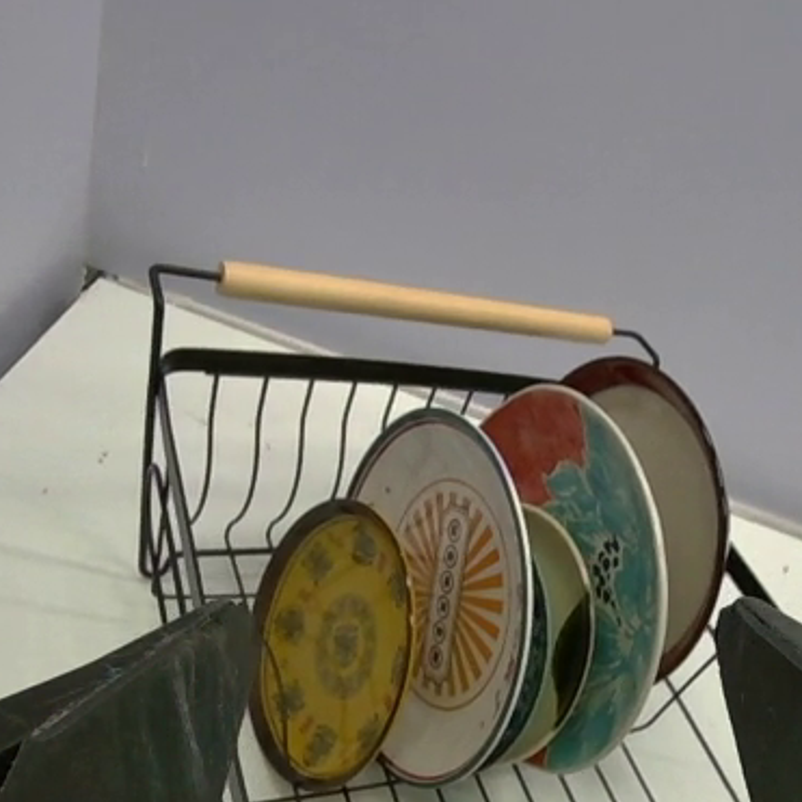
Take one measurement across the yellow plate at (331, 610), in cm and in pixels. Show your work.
Actual size: about 14.8 cm
Edge pixels: (323, 788), (341, 499)
Size in the image = sqrt((341 - 323)^2 + (788 - 499)^2) = 290 px
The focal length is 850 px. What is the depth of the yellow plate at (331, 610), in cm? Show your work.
Depth = focal length * actual size / size in the image = 850 * 14.8 / 290 = 43.4 cm
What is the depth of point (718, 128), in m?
0.631
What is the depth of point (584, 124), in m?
0.635
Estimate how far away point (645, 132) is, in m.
0.636
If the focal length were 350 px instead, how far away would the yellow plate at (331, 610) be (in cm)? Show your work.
Depth = focal length * actual size / size in the image = 350 * 14.8 / 290 = 17.9 cm
